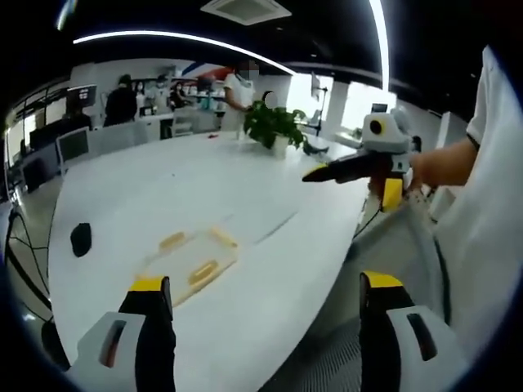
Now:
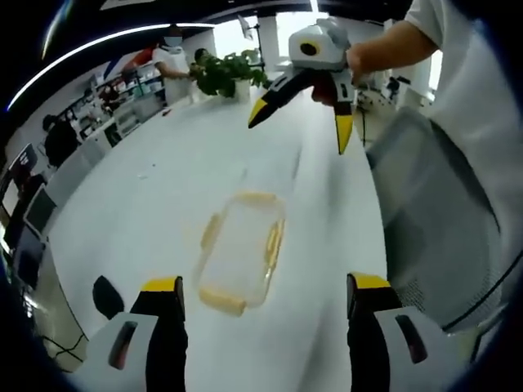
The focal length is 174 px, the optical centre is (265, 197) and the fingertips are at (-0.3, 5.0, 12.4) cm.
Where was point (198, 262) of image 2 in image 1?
[152, 255]
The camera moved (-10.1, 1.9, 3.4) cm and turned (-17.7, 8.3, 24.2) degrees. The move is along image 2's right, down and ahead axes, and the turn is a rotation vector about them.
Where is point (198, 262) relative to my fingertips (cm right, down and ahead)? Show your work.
Same point in image 1: (152, 255)
Lens distortion: too large to triangulate
Depth by eye ≈ 23.9 cm
Right of the camera ≈ -10.3 cm
Down from the camera ≈ 10.0 cm
Offset = (right, down, depth) - fingertips = (-10.3, 10.0, 23.9) - (-0.3, 5.0, 12.4) = (-10.0, 5.0, 11.5) cm
Would the fingertips close on that exact spot? no
